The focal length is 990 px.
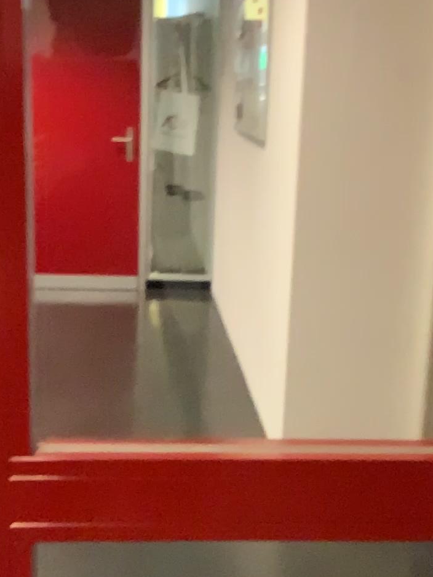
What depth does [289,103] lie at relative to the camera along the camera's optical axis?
12.6 ft

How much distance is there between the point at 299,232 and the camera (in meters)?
3.69

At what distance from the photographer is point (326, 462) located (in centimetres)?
100

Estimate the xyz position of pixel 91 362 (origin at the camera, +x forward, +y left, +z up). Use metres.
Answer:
(2.15, 0.27, -0.16)

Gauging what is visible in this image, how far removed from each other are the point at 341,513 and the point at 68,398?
119 cm

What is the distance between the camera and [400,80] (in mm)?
3612

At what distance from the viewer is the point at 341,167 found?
3.64 metres

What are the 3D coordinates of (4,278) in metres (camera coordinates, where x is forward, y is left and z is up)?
(0.92, 0.20, 0.01)

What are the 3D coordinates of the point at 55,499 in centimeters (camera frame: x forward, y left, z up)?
(97, 16, -21)

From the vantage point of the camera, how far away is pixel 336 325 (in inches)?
148

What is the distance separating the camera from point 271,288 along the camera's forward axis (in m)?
4.10

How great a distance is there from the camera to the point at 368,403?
151 inches

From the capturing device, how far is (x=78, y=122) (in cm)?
195
